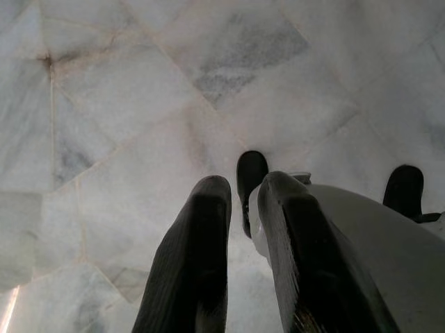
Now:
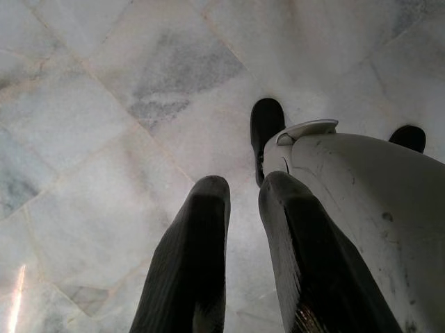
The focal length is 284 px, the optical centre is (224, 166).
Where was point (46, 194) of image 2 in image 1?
[100, 166]
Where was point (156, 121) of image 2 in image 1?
[220, 94]
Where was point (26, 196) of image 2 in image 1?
[79, 168]
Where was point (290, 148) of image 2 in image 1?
moved
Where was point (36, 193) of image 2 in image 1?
[90, 164]
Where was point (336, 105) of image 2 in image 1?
[397, 83]
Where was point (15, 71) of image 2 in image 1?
[87, 43]
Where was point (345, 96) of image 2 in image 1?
[406, 74]
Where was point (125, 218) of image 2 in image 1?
[179, 193]
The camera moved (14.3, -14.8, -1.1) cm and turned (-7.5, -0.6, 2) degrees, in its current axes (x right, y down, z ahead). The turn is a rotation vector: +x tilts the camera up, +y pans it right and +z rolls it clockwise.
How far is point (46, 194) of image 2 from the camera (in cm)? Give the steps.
In image 1: (100, 166)
Lens distortion: small
With the camera's turn undone = (100, 166) rotated by (7.5, 0.6, -2) degrees = (102, 133)
Shift in y = 133 - 194 = -61 px
Pixels from centre = 133 - 166 = -33 px
Depth = (focal length × move down - pixels from centre × move ahead) / shift = (284 × (-14.8) - (-33) × (-1.1)) / (-61) = (-4203.2 - 36.3) / (-61) = -4239.5 / (-61) = 69.5 cm
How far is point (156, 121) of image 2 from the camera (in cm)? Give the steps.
In image 1: (220, 94)
Lens distortion: small
With the camera's turn undone = (220, 94) rotated by (7.5, 0.6, -2) degrees = (220, 53)
Shift in y = 53 - 121 = -68 px
Pixels from centre = 53 - 166 = -113 px
Depth = (focal length × move down - pixels from centre × move ahead) / shift = (284 × (-14.8) - (-113) × (-1.1)) / (-68) = (-4203.2 - 124.3) / (-68) = -4327.5 / (-68) = 63.6 cm
